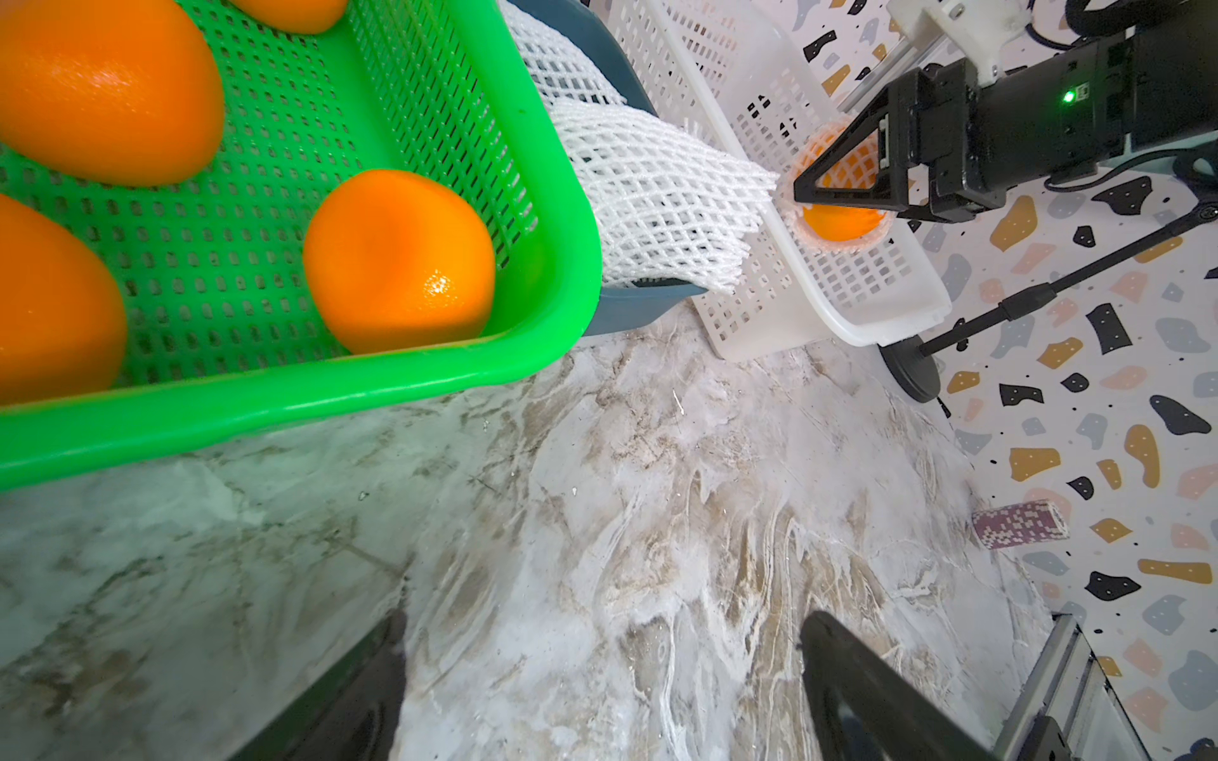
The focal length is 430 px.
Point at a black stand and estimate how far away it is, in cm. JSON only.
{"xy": [907, 355], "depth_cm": 53.0}
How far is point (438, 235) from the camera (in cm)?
15.8
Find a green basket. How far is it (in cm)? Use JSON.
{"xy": [408, 91], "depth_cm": 22.3}
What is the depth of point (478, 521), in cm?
19.9
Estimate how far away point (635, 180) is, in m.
0.226
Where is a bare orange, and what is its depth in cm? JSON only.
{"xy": [399, 252], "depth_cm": 15.3}
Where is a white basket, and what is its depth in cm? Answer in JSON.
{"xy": [755, 104], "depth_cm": 46.1}
